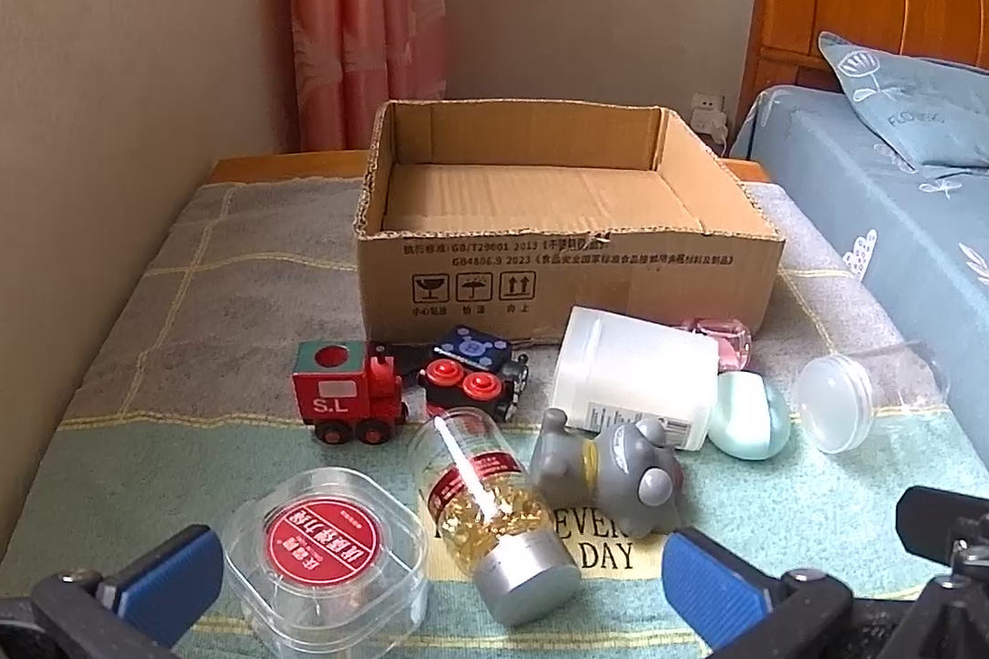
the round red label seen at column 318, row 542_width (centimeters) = 4.5
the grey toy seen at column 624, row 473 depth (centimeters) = 28.4
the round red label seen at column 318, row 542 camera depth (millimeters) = 253
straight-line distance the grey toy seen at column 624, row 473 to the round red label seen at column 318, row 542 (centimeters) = 13.3
